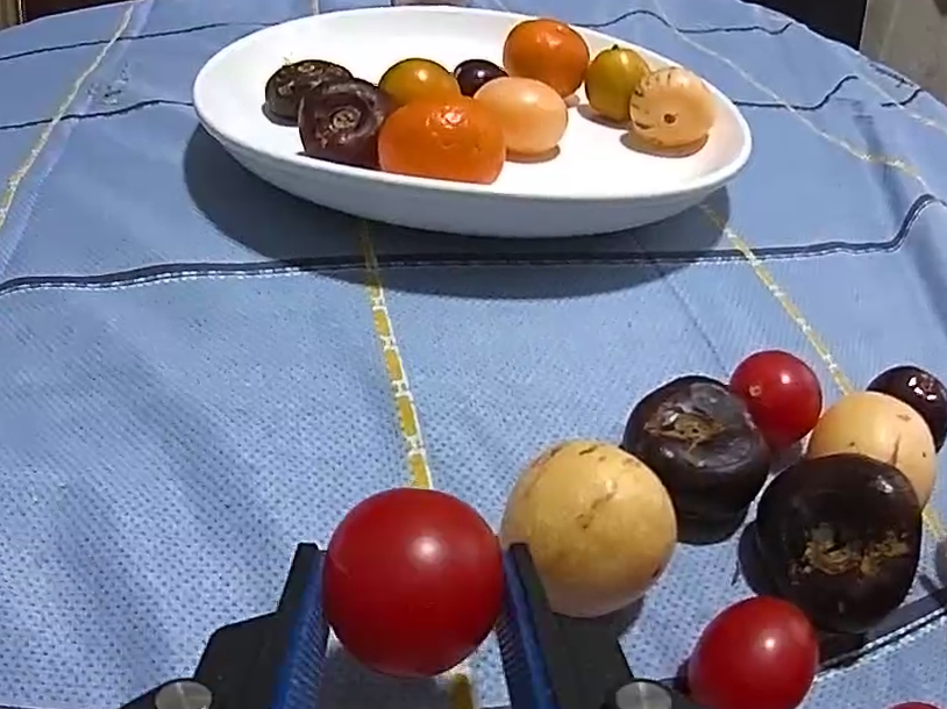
<question>If the two objects were slid sideways until they lined up along the camera's line of sight, which would be blocked from view, the large orange seen at <449, 141> or the red tomato seen at <410, 566>?</question>
<answer>the large orange</answer>
<question>A horizontal line sweeps down the photo from the top edge. Which of the red tomato seen at <410, 566> or the large orange seen at <449, 141> does it touch first?</question>
<answer>the large orange</answer>
<question>Which of the red tomato seen at <410, 566> or the large orange seen at <449, 141> sits with a smaller gap to the image's upper border?</question>
<answer>the large orange</answer>
